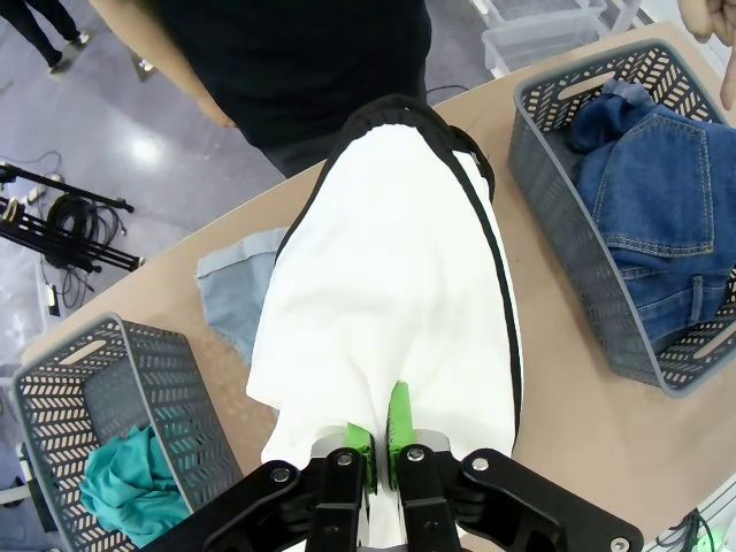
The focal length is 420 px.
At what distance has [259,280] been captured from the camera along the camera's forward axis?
1.394 feet

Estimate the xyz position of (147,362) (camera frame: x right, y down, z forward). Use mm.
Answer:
(-211, 82, 359)

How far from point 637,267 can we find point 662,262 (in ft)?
0.09

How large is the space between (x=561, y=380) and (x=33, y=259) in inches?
81.87

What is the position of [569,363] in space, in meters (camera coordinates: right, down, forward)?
(0.214, 0.091, 0.396)

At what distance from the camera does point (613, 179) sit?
1.135 feet

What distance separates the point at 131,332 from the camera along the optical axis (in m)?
0.35

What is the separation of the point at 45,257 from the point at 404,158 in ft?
6.82

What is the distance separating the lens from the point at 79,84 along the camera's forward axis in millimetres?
1780

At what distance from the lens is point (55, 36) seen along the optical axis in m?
1.95

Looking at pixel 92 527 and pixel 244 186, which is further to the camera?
pixel 244 186

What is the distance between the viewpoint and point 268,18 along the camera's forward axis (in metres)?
0.38

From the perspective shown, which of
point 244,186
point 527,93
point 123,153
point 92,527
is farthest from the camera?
point 123,153

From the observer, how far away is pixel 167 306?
476 millimetres

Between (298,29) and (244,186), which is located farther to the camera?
(244,186)

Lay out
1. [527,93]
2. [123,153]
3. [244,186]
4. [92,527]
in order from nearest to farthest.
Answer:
1. [527,93]
2. [92,527]
3. [244,186]
4. [123,153]

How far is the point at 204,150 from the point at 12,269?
1216mm

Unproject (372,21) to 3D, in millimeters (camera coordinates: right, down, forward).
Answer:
(7, -306, 432)

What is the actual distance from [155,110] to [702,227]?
1.97 metres

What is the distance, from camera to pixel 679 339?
368mm

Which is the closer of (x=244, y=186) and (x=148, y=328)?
(x=148, y=328)

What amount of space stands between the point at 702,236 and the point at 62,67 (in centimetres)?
298.9

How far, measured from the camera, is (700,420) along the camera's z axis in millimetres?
355
